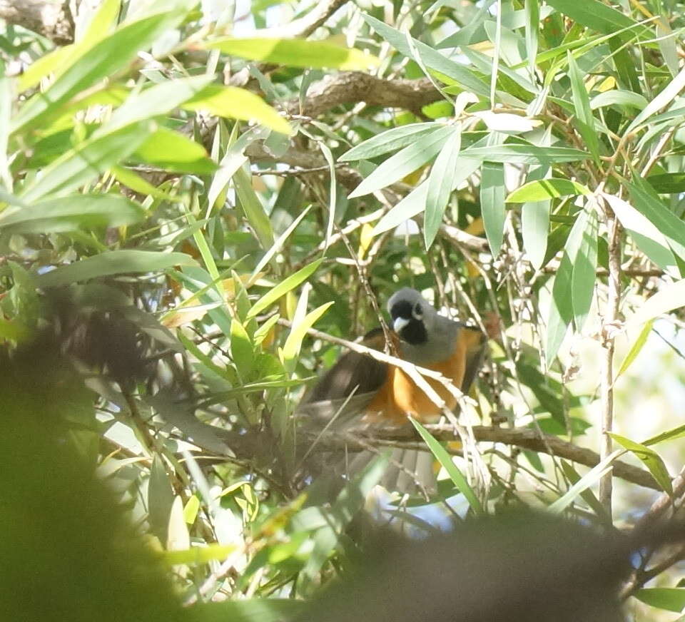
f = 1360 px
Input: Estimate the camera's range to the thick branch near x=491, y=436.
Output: About 0.623 m
